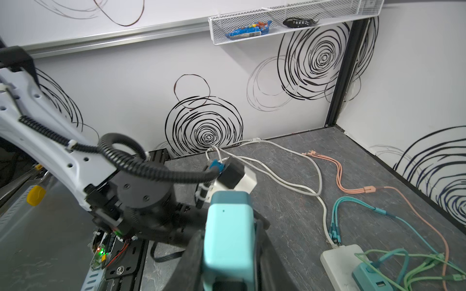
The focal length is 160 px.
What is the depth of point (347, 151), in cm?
56.2
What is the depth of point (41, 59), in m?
0.459
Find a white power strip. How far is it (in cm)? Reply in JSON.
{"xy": [338, 260], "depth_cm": 31.5}
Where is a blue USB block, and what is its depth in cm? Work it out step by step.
Pixel: (230, 233)
Edges: (204, 240), (254, 241)
Apparent size = √((254 - 204)² + (241 - 240)²) = 50 px
Actual size ≈ 2.3 cm
Depth = focal length × actual size / apparent size = 160 × 2.3 / 50 = 7.4 cm
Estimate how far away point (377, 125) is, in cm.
55.4
